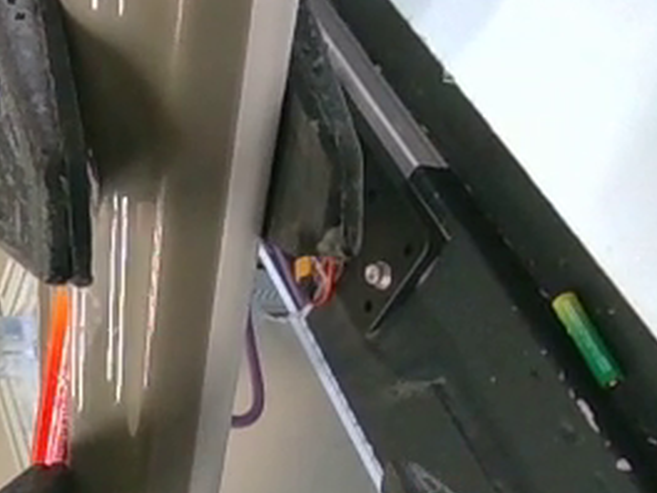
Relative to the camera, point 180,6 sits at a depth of 3.9 in.
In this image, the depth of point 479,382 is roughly 17.5 in.
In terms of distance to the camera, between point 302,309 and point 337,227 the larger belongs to point 302,309.
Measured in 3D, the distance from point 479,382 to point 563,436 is 2.0 in.
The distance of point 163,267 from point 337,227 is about 0.9 in.
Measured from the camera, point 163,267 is 4.5 in away.
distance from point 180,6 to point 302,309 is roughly 18.2 in
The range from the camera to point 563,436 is 16.0 in.
